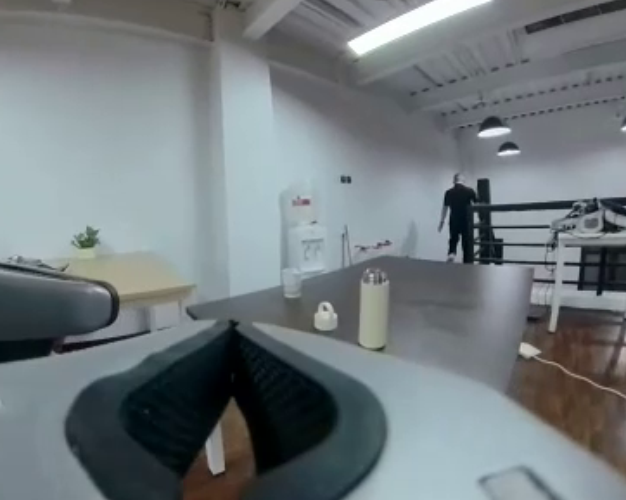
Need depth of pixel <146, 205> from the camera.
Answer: approx. 1.64 metres
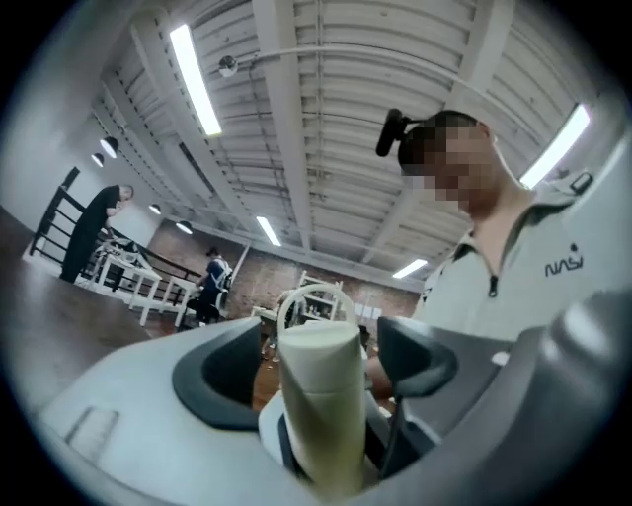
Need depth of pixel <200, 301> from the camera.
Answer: approx. 1.56 metres
